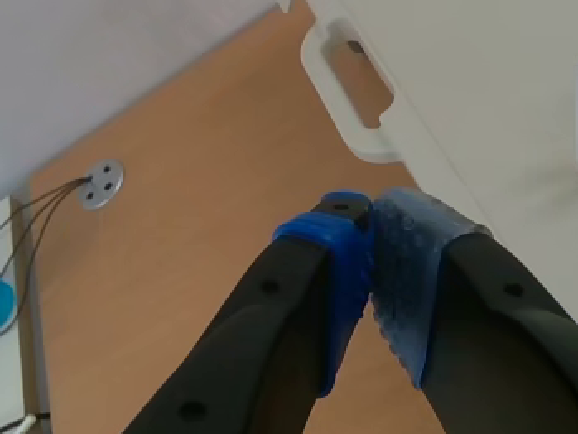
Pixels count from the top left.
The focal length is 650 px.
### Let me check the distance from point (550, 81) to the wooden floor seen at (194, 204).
47.3 cm

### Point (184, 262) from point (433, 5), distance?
40.9 cm

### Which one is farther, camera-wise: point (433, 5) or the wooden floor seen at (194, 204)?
the wooden floor seen at (194, 204)

